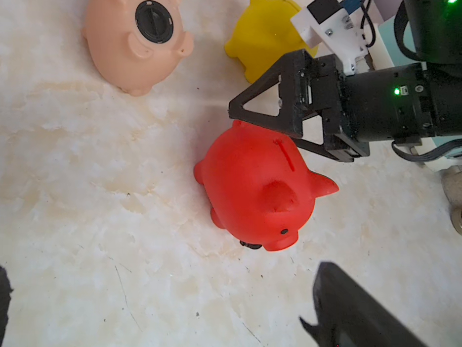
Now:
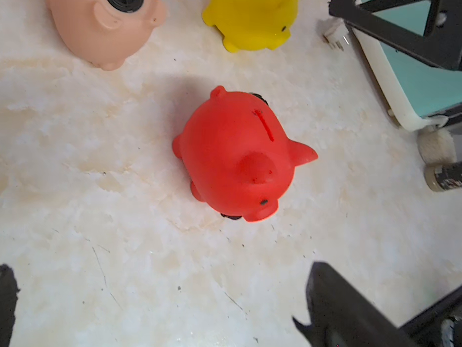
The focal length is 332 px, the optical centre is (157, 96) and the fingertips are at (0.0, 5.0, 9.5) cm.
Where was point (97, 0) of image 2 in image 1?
[131, 31]
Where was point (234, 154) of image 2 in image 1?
[255, 182]
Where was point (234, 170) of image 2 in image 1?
[255, 197]
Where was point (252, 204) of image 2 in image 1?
[272, 233]
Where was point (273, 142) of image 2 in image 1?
[293, 172]
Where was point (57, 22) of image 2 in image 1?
[91, 49]
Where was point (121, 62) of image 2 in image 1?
[148, 88]
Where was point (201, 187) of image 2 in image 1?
[221, 214]
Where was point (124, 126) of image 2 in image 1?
[149, 150]
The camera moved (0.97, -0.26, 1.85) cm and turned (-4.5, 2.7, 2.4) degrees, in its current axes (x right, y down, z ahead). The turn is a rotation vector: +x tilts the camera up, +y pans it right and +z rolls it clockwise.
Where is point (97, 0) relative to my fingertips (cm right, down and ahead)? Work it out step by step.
Match in image 1: (131, 31)
Lens distortion: small
Without the rotation = (131, 31) rotated by (4.5, -2.7, -2.4) degrees = (111, 5)
Parallax in x = 111 - 97 = 14 px
Pixels from centre = 111 - 157 = -46 px
Depth = (focal length × move right - pixels from centre × move ahead) / parallax = (332 × 0.97 - (-46) × 1.85) / 14 = (322.04 - (-85.1)) / 14 = 407.14 / 14 = 29.1 cm
Right of the camera ≈ -5.2 cm
Down from the camera ≈ -7.8 cm
From the fingertips = (right, down, depth) - fingertips = (-5.2, -7.8, 29.1) - (0.0, 5.0, 9.5) = (-5.2, -12.8, 19.6) cm
Between the fingers? no
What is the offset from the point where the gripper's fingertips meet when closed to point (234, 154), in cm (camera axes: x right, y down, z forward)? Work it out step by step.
Match in image 1: (255, 182)
Lens distortion: small
Without the rotation = (255, 182) rotated by (4.5, -2.7, -2.4) degrees = (240, 150)
Parallax in x = 240 - 234 = 6 px, too small to triangulate
Depth by eye ≈ 29.5 cm
Right of the camera ≈ 6.9 cm
Down from the camera ≈ 4.8 cm
From the fingertips = (right, down, depth) - fingertips = (6.9, 4.8, 29.5) - (0.0, 5.0, 9.5) = (6.9, -0.2, 20.0) cm
Between the fingers? no
